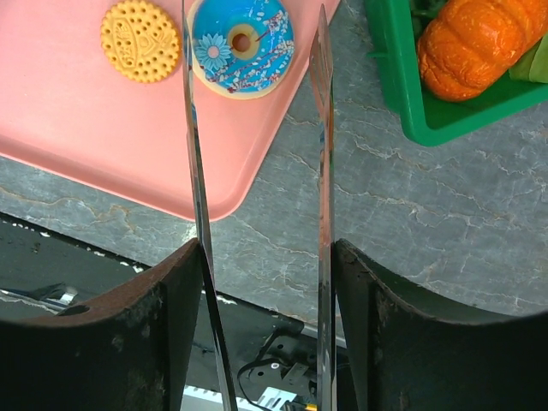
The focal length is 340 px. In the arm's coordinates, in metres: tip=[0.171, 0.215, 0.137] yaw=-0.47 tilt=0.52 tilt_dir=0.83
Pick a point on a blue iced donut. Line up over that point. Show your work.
Blue iced donut: at (242, 38)
Spot straight below the gripper: (244, 171)
Error right in the image ≈ 0.000 m
Error up in the image ≈ 0.092 m
Image right, in the arm's axes = (cos(yaw), sin(yaw)) = (cos(-0.47), sin(-0.47)) = (0.892, -0.453)
Image up, in the arm's axes = (-sin(yaw), cos(yaw)) = (0.453, 0.892)
Move = error right × image right + error up × image up = 0.000 × (0.892, -0.453) + 0.092 × (0.453, 0.892) = (0.042, 0.082) m
New position = tip + move = (0.171, 0.215) + (0.042, 0.082) = (0.213, 0.297) m
Distance to move = √(0.042² + 0.082²) = 0.092 m
Lined up before the move (within 0.02 m)? 0.092 ≥ 0.02, so no
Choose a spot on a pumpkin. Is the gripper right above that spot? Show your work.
Pumpkin: at (476, 38)
Spot straight below the gripper: (244, 171)
Error right in the image ≈ 0.124 m
Error up in the image ≈ 0.090 m
Image right, in the arm's axes = (cos(yaw), sin(yaw)) = (cos(-0.47), sin(-0.47)) = (0.892, -0.453)
Image up, in the arm's axes = (-sin(yaw), cos(yaw)) = (0.453, 0.892)
Move = error right × image right + error up × image up = 0.124 × (0.892, -0.453) + 0.090 × (0.453, 0.892) = (0.151, 0.024) m
New position = tip + move = (0.171, 0.215) + (0.151, 0.024) = (0.322, 0.239) m
Distance to move = √(0.151² + 0.024²) = 0.153 m
Lined up (within 0.02 m)? 0.153 ≥ 0.02, so no
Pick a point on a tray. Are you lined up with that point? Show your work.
Tray: at (79, 122)
Spot straight below the gripper: (244, 171)
Error right in the image ≈ -0.112 m
Error up in the image ≈ 0.042 m
Image right, in the arm's axes = (cos(yaw), sin(yaw)) = (cos(-0.47), sin(-0.47)) = (0.892, -0.453)
Image up, in the arm's axes = (-sin(yaw), cos(yaw)) = (0.453, 0.892)
Move = error right × image right + error up × image up = -0.112 × (0.892, -0.453) + 0.042 × (0.453, 0.892) = (-0.081, 0.088) m
New position = tip + move = (0.171, 0.215) + (-0.081, 0.088) = (0.090, 0.303) m
Distance to move = √((-0.081)² + 0.088²) = 0.120 m
Lined up (within 0.02 m)? 0.120 ≥ 0.02, so no
